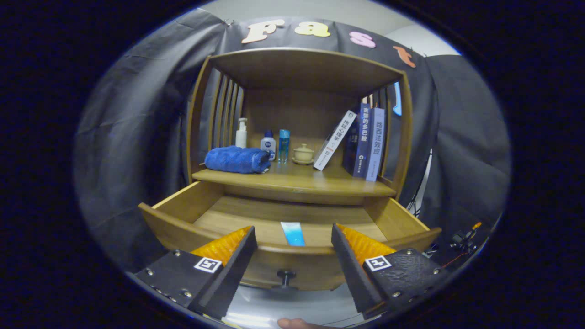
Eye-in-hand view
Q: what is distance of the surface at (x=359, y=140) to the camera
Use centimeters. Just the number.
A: 42.1
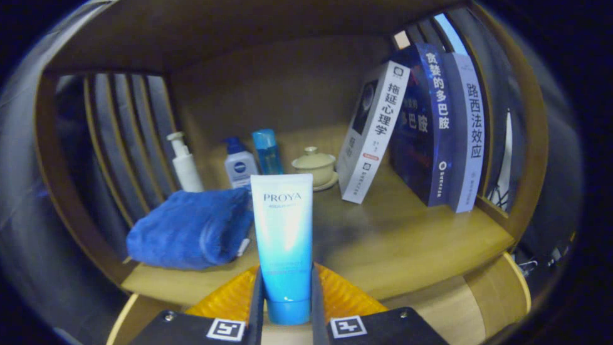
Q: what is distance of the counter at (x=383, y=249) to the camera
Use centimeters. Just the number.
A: 20.4
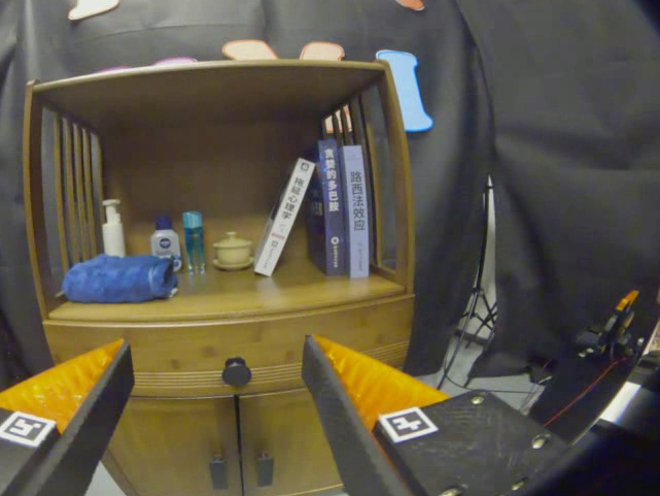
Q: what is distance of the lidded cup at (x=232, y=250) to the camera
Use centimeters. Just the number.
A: 65.0
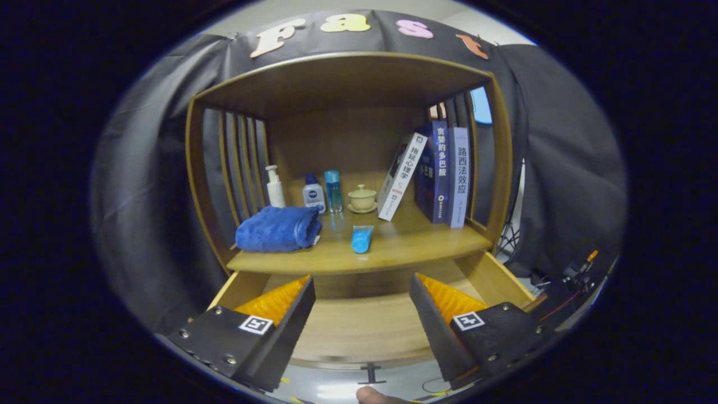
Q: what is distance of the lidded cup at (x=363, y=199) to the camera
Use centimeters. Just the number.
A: 49.4
